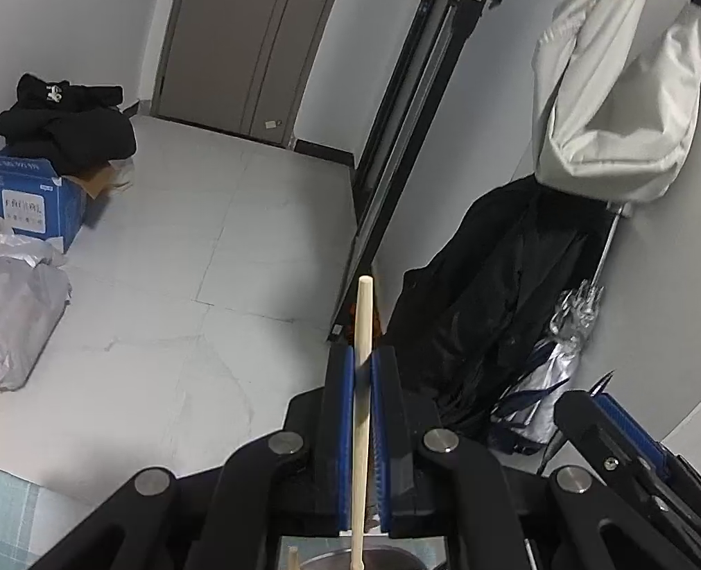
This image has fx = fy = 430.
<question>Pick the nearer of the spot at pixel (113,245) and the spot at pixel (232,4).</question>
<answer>Of the spot at pixel (113,245) and the spot at pixel (232,4), the one in front from the camera's view is the spot at pixel (113,245).</answer>
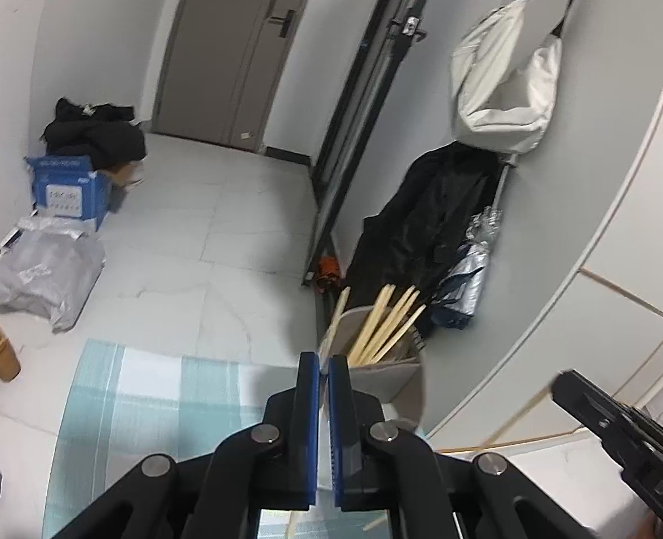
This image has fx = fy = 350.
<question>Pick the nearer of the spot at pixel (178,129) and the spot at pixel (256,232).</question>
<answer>Of the spot at pixel (178,129) and the spot at pixel (256,232), the one in front from the camera's view is the spot at pixel (256,232).</answer>
